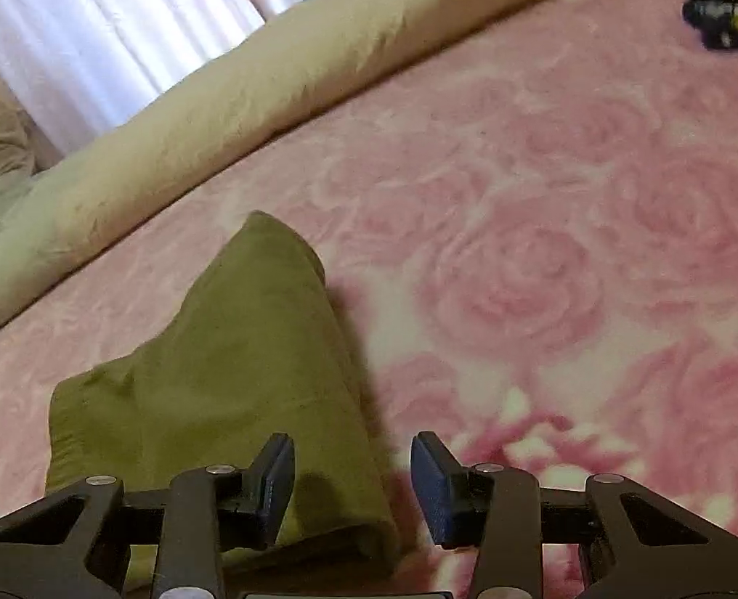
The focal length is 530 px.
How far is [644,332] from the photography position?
20.6 centimetres

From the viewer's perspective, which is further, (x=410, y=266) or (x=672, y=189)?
(x=410, y=266)

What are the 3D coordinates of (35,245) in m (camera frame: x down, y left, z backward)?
(-0.091, 0.525, -0.746)

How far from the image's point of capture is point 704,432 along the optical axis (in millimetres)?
160

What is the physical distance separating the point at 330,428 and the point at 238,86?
0.658 m

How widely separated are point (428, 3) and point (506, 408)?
0.620m

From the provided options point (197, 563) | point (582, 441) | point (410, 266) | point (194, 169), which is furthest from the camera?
point (194, 169)

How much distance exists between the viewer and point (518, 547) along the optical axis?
0.229ft

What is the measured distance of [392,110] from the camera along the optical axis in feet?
1.905

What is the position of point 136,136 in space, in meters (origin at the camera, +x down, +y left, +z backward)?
(-0.260, 0.363, -0.777)

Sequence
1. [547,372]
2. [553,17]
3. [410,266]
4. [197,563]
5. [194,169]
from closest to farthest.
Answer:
[197,563] < [547,372] < [410,266] < [553,17] < [194,169]

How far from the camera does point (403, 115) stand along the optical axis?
55.3cm

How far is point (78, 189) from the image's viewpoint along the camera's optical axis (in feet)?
2.534

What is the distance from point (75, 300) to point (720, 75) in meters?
0.758

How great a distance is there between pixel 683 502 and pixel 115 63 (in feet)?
6.644

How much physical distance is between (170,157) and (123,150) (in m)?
0.114

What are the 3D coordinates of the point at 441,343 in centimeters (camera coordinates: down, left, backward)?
(2.1, -3.5, -26.4)

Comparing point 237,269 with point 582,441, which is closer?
point 582,441

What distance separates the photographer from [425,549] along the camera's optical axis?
7.20 inches

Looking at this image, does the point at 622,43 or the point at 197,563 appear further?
the point at 622,43

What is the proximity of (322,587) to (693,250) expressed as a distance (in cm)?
21.6

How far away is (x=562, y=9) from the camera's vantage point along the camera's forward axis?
60.3 cm

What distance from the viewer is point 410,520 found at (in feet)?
0.634
